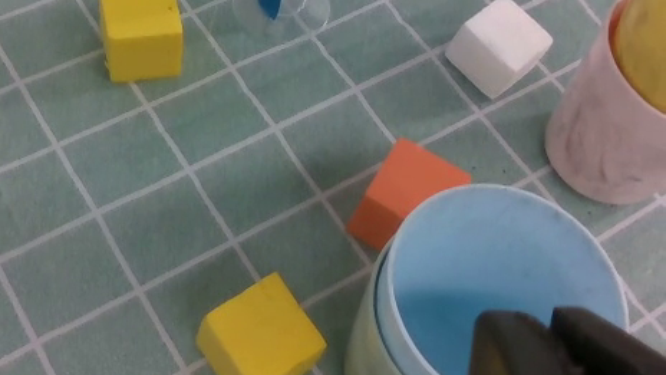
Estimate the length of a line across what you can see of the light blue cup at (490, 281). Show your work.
Real span ~ 7.6 cm
Edge pixels: (382, 340), (586, 231)
Span in pixels = sqrt((586 - 382)**2 + (340 - 231)**2) = 231 px
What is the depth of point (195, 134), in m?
0.444
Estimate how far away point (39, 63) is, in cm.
46.0
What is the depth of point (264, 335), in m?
0.344
